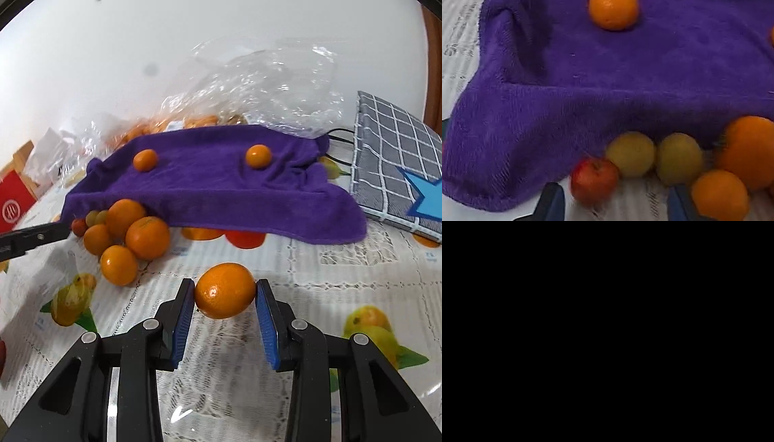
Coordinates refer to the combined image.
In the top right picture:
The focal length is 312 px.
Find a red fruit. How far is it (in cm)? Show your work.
Pixel: (594, 180)
Endpoints: (578, 201), (608, 160)
Span in the image = √((608 − 578)² + (201 − 160)²) = 51 px
Physical span ≈ 2.4 cm
Distance = focal length × physical span / span in the image = 312 × 2.4 / 51 = 14.7 cm
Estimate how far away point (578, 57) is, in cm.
21.3
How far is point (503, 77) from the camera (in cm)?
14.3
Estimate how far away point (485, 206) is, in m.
0.127
